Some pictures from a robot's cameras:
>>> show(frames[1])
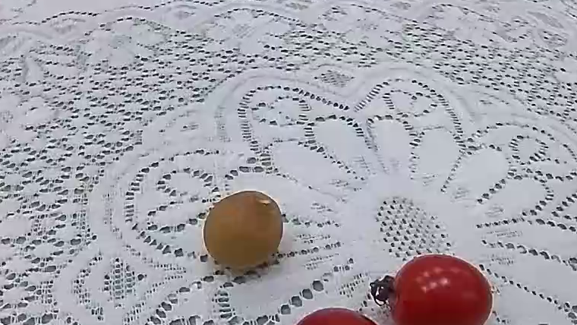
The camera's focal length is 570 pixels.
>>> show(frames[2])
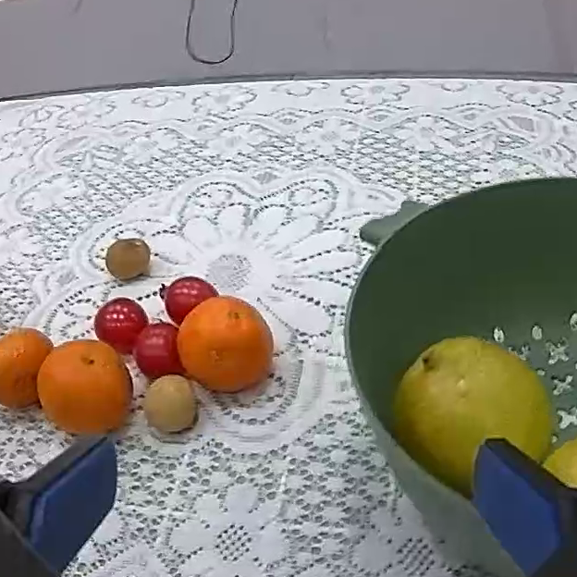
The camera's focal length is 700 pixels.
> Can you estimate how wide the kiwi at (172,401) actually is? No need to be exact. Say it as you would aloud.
three centimetres
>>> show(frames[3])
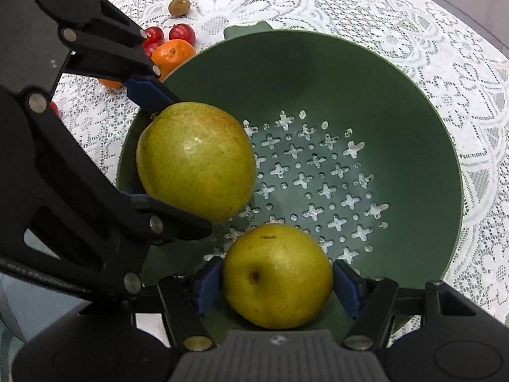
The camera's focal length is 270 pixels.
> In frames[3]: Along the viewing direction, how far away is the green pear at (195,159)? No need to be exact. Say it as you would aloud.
twelve centimetres
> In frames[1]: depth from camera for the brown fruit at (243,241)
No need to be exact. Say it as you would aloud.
nineteen centimetres
